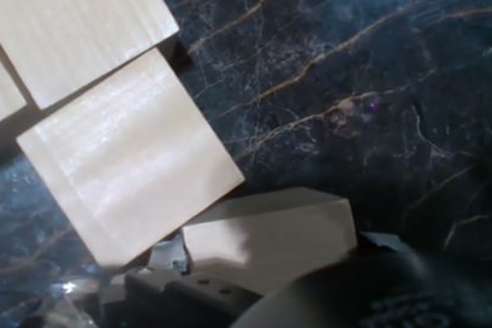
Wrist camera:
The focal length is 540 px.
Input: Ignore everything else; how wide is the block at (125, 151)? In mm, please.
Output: around 59 millimeters
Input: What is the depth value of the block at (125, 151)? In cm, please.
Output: around 19.4 centimeters
